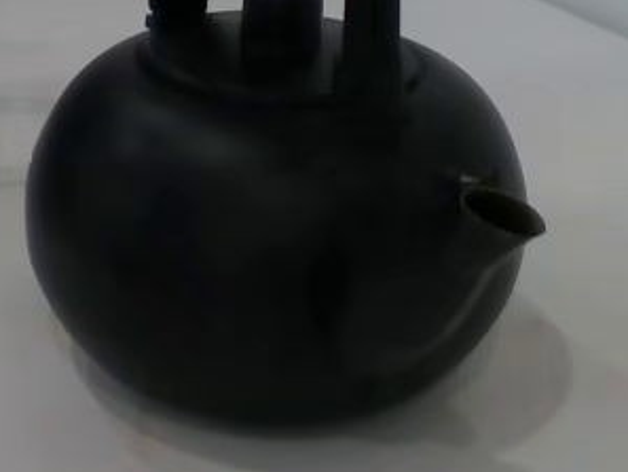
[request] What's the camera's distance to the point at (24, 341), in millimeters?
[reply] 364
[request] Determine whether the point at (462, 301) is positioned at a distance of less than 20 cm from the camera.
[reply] no
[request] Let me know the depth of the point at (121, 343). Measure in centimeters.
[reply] 30.9
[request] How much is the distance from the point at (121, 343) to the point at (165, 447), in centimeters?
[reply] 3.1
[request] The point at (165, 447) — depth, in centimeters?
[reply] 32.2
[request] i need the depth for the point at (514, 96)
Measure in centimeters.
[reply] 57.1
